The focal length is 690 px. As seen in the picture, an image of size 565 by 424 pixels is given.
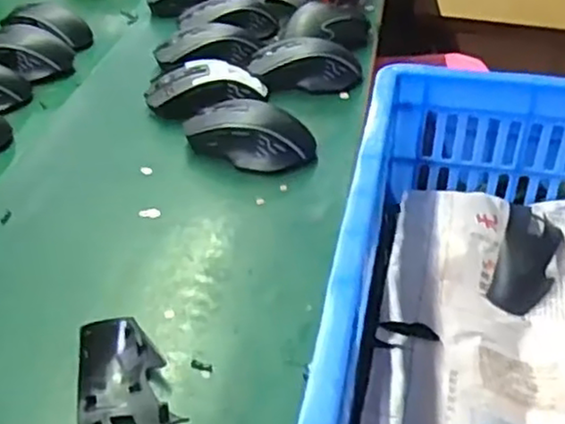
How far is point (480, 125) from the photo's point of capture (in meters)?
0.636

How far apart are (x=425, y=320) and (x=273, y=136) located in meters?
0.198

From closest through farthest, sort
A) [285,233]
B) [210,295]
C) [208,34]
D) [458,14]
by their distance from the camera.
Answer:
[210,295] < [285,233] < [208,34] < [458,14]

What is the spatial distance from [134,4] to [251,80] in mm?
309

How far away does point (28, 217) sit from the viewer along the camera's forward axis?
54.5 cm

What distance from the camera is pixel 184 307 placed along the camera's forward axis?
47.3 cm

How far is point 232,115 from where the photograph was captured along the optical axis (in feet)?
1.983

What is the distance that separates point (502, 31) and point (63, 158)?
47.43 inches

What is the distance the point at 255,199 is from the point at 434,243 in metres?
0.158

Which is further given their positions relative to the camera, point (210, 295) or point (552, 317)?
point (552, 317)

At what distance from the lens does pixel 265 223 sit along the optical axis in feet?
1.780

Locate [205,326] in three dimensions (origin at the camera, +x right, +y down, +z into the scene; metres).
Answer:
(-0.051, 0.075, 0.459)

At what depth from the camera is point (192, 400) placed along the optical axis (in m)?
0.416

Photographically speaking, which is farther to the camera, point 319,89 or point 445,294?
point 319,89

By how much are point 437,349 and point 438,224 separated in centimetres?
12.5

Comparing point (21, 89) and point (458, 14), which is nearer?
point (21, 89)

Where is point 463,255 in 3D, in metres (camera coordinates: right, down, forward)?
(0.152, 0.036, 0.585)

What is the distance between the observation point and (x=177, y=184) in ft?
1.908

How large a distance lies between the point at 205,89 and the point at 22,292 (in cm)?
26.3

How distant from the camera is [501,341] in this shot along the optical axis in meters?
0.540

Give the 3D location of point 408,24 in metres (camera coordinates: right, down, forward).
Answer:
(0.277, -0.411, 1.510)

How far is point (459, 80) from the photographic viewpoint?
621 mm

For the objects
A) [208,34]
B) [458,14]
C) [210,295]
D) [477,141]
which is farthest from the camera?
[458,14]
